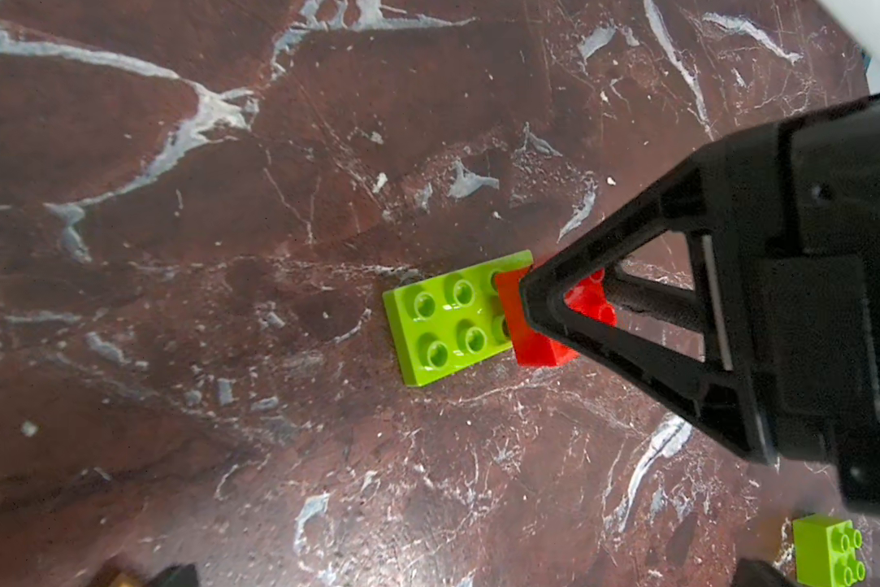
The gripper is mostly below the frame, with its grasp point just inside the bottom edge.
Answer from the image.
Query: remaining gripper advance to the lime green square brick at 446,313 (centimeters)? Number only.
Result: 10.3
